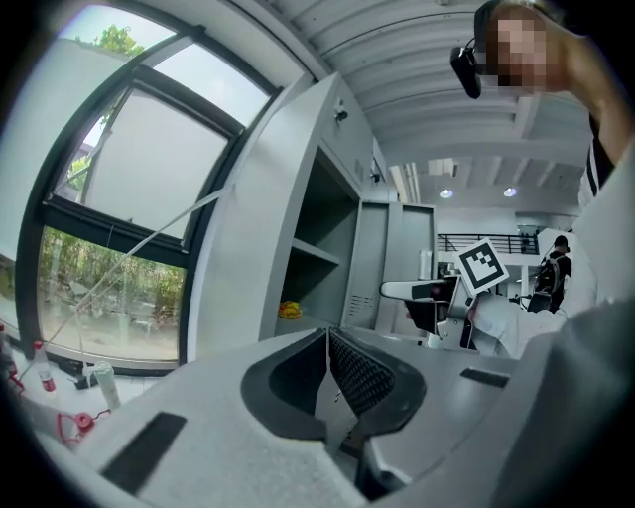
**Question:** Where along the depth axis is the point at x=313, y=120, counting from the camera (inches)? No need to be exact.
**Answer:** 12

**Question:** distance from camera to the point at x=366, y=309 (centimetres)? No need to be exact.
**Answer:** 42

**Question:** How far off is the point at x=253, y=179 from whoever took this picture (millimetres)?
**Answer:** 397

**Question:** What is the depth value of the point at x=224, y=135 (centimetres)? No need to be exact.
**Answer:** 71

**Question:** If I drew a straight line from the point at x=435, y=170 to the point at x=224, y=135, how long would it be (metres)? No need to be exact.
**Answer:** 6.01

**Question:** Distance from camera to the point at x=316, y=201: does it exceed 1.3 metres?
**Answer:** no

